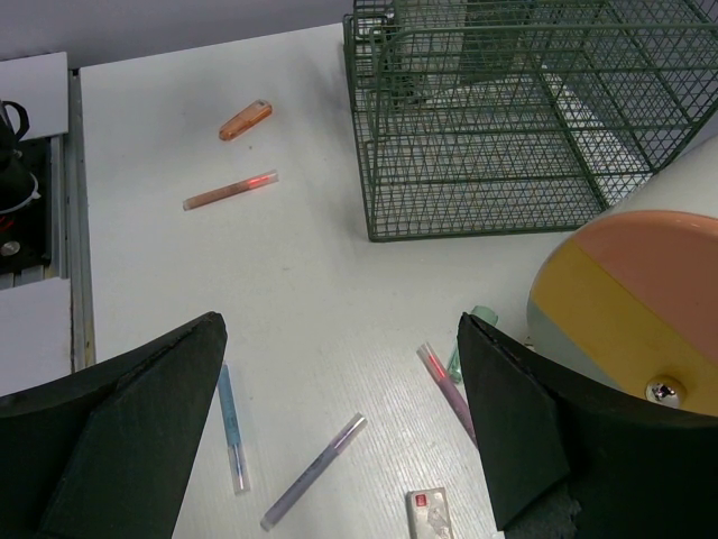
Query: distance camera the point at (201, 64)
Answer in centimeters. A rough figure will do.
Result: 68
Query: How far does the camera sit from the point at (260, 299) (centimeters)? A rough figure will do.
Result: 47
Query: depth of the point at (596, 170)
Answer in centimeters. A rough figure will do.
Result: 58
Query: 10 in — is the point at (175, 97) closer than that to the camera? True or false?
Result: False.
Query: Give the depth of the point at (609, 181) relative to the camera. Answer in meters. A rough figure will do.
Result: 0.57
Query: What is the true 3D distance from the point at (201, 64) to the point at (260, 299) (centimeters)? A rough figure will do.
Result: 43
